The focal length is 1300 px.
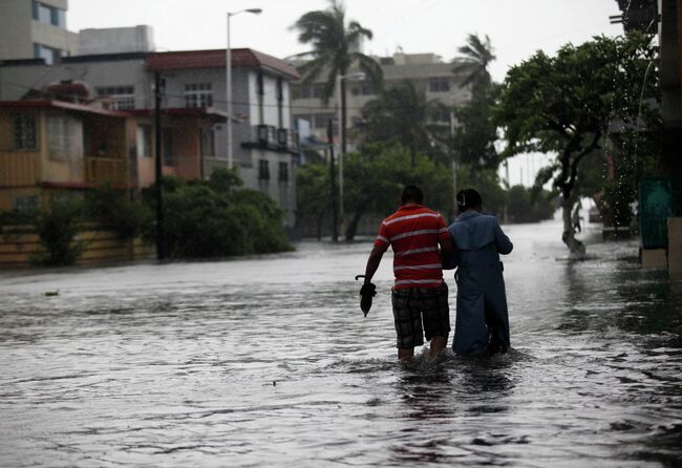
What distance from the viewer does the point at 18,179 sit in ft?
169

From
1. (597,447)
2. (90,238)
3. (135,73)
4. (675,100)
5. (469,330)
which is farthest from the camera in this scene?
(135,73)

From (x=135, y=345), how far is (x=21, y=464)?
749cm

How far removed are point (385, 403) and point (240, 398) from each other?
124 cm

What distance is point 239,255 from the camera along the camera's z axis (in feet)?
173

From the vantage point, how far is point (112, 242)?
52094 mm

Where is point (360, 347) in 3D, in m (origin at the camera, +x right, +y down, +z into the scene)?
(0.20, 1.18, 13.48)

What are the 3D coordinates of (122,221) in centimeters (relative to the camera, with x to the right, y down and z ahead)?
(-886, -49, 5247)

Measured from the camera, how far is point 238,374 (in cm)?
1150

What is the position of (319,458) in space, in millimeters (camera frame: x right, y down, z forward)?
(-118, 1228, 7105)

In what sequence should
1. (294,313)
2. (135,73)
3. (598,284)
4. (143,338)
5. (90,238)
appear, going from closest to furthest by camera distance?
(143,338)
(294,313)
(598,284)
(90,238)
(135,73)

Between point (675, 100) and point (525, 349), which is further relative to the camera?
point (675, 100)

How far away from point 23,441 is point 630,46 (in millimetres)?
28598

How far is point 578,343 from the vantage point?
13.2 m

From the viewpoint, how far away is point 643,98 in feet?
113

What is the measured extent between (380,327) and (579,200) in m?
49.2

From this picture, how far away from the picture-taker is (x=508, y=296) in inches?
846

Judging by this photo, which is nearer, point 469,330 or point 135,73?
point 469,330

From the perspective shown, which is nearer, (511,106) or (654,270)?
(654,270)

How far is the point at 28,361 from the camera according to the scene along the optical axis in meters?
13.3

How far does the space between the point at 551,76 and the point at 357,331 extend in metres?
21.3

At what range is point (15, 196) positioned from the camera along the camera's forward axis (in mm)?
51656

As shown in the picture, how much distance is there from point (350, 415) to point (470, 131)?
50.1 meters
